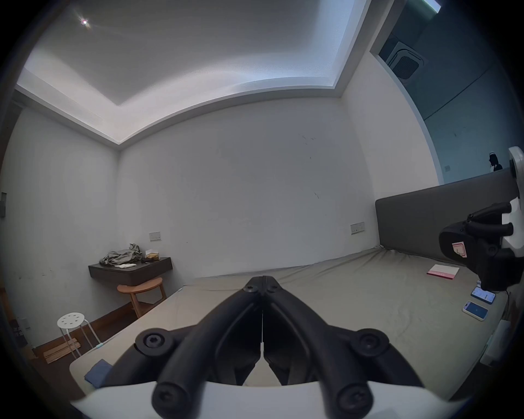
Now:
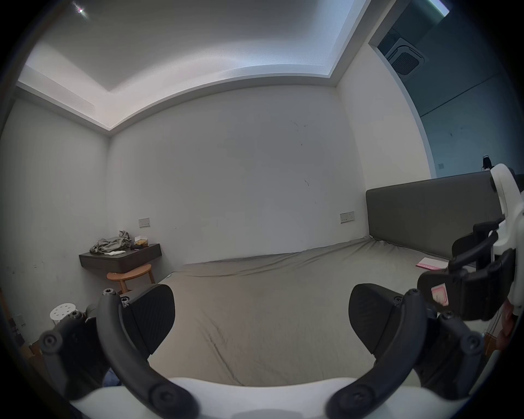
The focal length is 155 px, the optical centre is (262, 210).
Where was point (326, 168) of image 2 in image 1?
[335, 180]
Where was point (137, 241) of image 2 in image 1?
[147, 254]
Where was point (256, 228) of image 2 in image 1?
[268, 242]
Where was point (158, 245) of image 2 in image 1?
[169, 259]
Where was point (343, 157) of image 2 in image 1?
[351, 168]
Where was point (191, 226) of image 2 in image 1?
[203, 240]
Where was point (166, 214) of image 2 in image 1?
[177, 228]
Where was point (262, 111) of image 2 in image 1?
[270, 125]
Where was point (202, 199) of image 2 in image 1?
[214, 214]
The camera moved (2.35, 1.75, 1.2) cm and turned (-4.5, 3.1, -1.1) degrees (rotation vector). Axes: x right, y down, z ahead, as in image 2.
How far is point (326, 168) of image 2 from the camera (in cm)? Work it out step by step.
Match in image 1: (335, 180)
Lens distortion: too large to triangulate
Depth by eye ~ 143.6 cm
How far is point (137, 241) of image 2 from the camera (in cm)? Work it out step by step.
Match in image 1: (147, 254)
Lens distortion: too large to triangulate
Depth by eye ~ 123.4 cm
